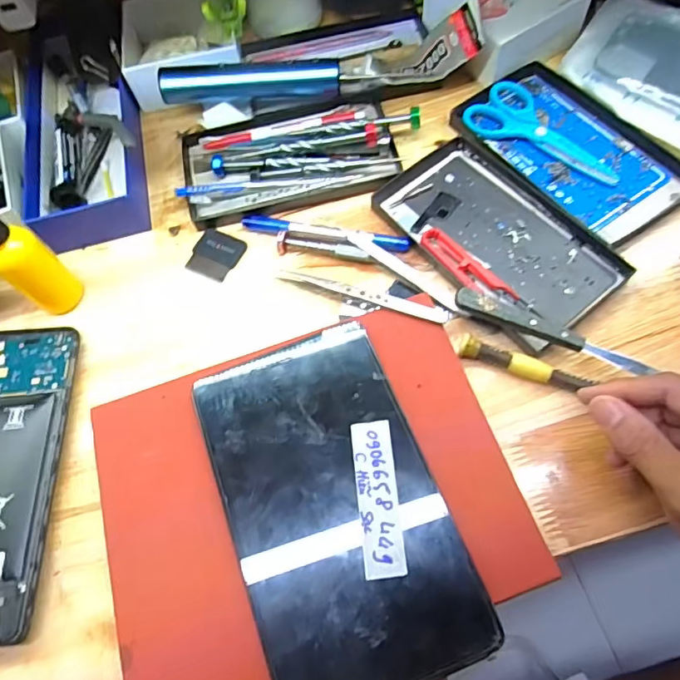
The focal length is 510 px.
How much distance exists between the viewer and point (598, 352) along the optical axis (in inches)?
12.90

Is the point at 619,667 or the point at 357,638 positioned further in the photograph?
the point at 619,667

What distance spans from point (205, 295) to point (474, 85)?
0.964 feet

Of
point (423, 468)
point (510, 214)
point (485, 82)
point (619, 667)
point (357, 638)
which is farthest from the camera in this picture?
point (619, 667)

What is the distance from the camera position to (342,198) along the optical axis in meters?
0.41

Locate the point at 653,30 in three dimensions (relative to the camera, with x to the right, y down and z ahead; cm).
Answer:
(25.4, -25.1, 41.1)

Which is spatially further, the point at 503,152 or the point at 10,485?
the point at 503,152

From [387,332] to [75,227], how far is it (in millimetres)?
266

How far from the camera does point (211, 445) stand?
322 millimetres

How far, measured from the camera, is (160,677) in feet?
0.91

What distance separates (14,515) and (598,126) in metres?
0.51

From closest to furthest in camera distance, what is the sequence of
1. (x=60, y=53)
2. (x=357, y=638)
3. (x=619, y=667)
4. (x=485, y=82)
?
(x=357, y=638) → (x=485, y=82) → (x=60, y=53) → (x=619, y=667)

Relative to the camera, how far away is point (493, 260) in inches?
14.64

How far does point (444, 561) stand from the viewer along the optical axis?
28.5 cm

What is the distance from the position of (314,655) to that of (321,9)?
537mm

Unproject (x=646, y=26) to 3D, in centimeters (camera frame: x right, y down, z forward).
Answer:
(25.0, -25.6, 41.4)

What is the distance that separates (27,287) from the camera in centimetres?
35.0

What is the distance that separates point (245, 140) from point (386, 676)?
404 millimetres

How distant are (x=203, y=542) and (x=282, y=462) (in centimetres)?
6.6

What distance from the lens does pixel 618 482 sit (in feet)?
1.01

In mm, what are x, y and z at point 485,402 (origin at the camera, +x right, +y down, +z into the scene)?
(96, 41, 334)

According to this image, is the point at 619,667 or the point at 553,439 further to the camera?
the point at 619,667

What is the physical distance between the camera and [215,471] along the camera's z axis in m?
0.32
